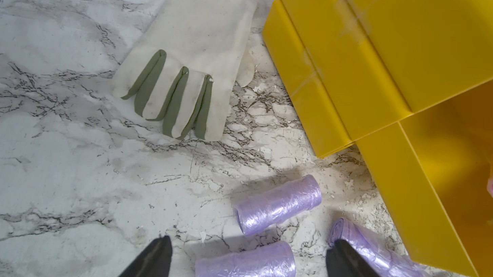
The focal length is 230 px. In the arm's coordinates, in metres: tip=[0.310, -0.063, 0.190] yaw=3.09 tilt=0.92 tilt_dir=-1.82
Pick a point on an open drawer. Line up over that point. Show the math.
Open drawer: at (429, 193)
Where the gripper would land: (208, 236)
Error right in the picture ≈ 0.168 m
Error up in the picture ≈ 0.031 m
Picture right, in the arm's axes = (cos(yaw), sin(yaw)) = (cos(3.09), sin(3.09)) = (-0.999, 0.052)
Picture up, in the arm's axes = (-sin(yaw), cos(yaw)) = (-0.052, -0.999)
Move = error right × picture right + error up × picture up = 0.168 × (-0.999, 0.052) + 0.031 × (-0.052, -0.999) = (-0.169, -0.022) m
Goal = tip + move = (0.310, -0.063) + (-0.169, -0.022) = (0.141, -0.085) m
Length of the move = √((-0.169)² + (-0.022)²) = 0.170 m
Lined up already (within 0.02 m)? 0.170 ≥ 0.02, so no
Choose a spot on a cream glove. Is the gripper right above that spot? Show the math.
Cream glove: at (193, 52)
Where the gripper would land: (208, 236)
Error right in the picture ≈ -0.037 m
Error up in the picture ≈ 0.218 m
Picture right, in the arm's axes = (cos(yaw), sin(yaw)) = (cos(3.09), sin(3.09)) = (-0.999, 0.052)
Picture up, in the arm's axes = (-sin(yaw), cos(yaw)) = (-0.052, -0.999)
Move = error right × picture right + error up × picture up = -0.037 × (-0.999, 0.052) + 0.218 × (-0.052, -0.999) = (0.026, -0.220) m
Goal = tip + move = (0.310, -0.063) + (0.026, -0.220) = (0.336, -0.283) m
Length of the move = √(0.026² + (-0.220)²) = 0.222 m
Lined up (within 0.02 m)? 0.222 ≥ 0.02, so no
